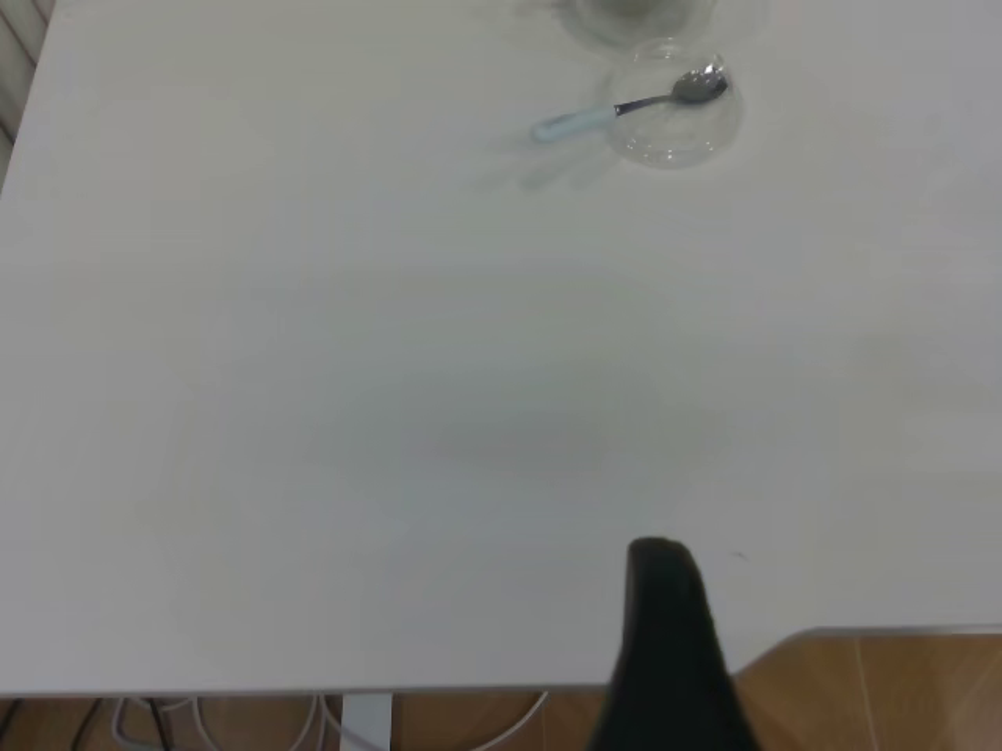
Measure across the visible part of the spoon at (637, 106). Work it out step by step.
True span ≈ 12.4 cm
Edges: (537, 140), (725, 77)
Apparent span = √((725 − 537)² + (140 − 77)²) = 198 px
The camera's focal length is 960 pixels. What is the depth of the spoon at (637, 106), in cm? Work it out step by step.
Distance = focal length × true span / apparent span = 960 × 12.4 / 198 = 60.1 cm
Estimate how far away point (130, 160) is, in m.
0.576
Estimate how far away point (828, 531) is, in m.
0.473
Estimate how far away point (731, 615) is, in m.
0.456
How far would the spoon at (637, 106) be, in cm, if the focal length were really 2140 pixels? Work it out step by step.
Distance = focal length × true span / apparent span = 2140 × 12.4 / 198 = 134.0 cm
